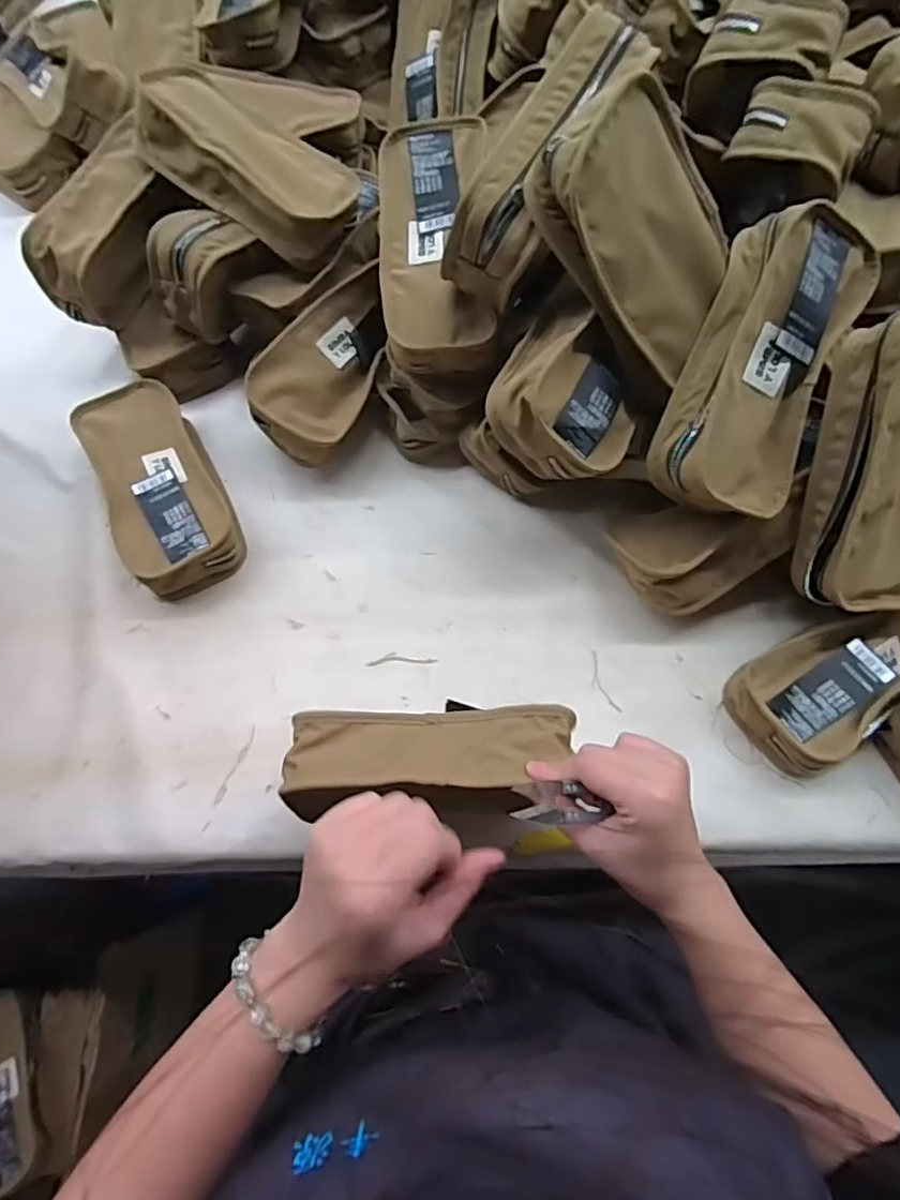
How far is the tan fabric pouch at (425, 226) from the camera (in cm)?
48.0
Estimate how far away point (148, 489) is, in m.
0.51
